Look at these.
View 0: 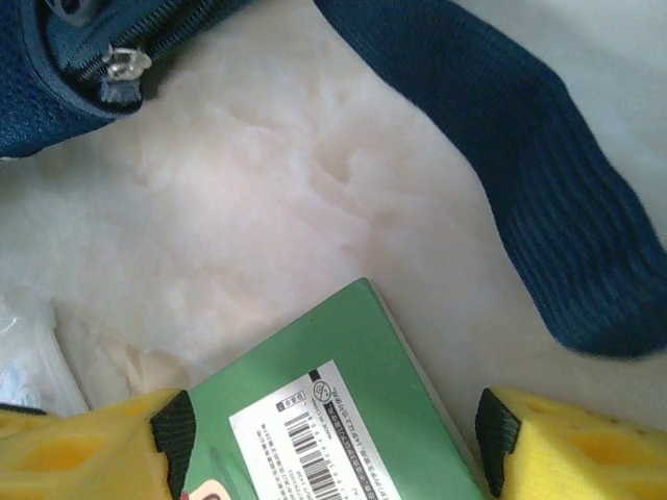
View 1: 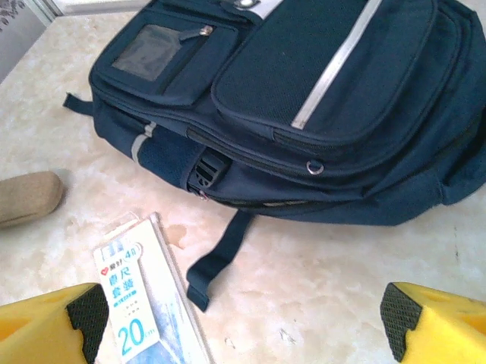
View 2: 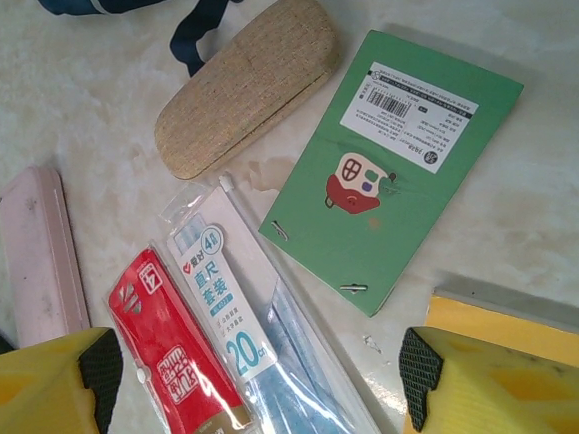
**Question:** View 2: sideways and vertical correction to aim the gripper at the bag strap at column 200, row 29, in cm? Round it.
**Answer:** 5 cm to the left and 6 cm up.

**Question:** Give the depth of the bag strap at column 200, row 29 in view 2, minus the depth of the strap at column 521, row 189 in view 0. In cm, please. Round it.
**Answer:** 24 cm.

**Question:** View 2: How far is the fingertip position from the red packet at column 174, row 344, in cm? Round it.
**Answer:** 25 cm.

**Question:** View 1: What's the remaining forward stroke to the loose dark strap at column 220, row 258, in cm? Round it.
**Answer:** 17 cm.

